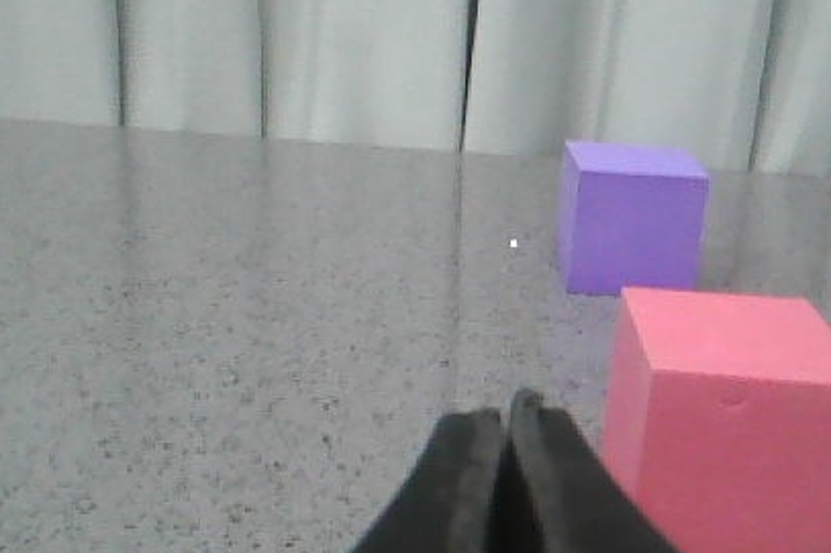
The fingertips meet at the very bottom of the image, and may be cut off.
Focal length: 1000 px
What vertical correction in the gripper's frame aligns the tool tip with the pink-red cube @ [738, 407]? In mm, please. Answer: 61 millimeters down
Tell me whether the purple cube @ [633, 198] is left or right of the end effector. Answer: right
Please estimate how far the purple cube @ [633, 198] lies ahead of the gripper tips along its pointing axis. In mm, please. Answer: about 344 millimeters
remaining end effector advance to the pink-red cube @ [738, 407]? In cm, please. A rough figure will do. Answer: about 14 centimeters
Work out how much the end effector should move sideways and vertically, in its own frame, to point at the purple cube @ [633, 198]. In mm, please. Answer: 66 millimeters right / 69 millimeters down
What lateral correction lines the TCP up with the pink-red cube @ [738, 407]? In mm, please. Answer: 65 millimeters right
